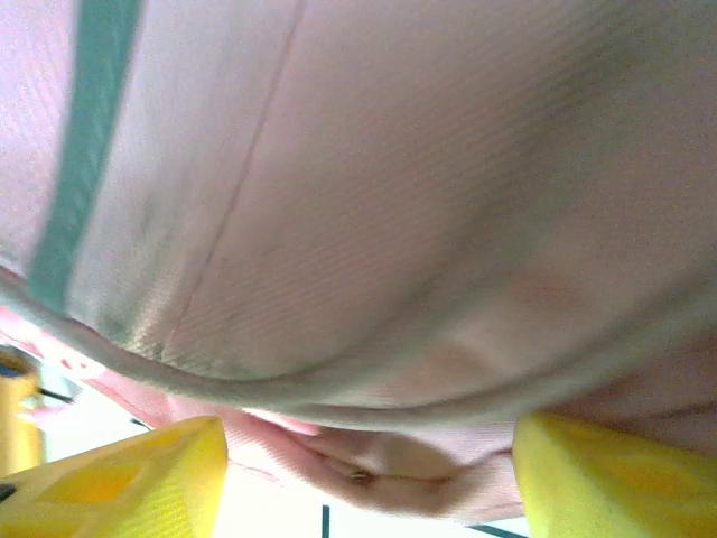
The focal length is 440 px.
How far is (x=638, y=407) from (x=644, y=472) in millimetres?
13

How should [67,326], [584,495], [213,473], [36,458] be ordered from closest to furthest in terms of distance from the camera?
[584,495]
[213,473]
[67,326]
[36,458]

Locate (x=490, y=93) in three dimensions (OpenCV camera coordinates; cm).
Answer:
(2.2, -2.9, 7.2)

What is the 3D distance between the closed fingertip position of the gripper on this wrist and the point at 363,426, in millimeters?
4

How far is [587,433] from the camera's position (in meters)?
0.08

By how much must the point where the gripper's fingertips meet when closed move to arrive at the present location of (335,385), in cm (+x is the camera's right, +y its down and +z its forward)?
(-0.7, -1.1, 0.2)

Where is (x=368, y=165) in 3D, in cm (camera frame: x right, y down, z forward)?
(0.2, -2.0, 8.1)

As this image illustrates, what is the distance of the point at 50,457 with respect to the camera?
10.34 inches

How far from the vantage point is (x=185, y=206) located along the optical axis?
0.10 meters

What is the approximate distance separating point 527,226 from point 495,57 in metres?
0.03

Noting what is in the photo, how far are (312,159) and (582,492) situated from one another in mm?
72

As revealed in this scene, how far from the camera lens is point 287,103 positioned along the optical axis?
3.31 inches

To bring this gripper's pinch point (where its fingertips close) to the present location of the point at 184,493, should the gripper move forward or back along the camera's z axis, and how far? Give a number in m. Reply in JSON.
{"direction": "back", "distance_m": 0.019}

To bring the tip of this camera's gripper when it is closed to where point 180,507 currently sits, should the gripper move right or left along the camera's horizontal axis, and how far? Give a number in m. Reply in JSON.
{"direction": "left", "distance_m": 0.031}

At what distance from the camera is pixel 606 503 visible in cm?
5.9

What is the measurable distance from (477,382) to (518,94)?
5.2cm

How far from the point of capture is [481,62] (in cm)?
7.1

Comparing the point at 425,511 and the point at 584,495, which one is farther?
the point at 425,511

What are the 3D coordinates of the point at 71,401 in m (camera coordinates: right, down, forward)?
(-0.160, 0.071, 0.243)

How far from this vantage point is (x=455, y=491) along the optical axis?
0.10 metres

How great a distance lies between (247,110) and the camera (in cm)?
8.7

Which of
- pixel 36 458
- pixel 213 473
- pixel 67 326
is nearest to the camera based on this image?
pixel 213 473

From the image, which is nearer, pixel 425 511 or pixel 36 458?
pixel 425 511

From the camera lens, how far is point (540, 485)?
0.08m

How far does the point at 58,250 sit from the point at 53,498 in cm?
7.2

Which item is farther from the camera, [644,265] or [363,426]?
[363,426]

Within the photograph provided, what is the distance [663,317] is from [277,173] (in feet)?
0.24
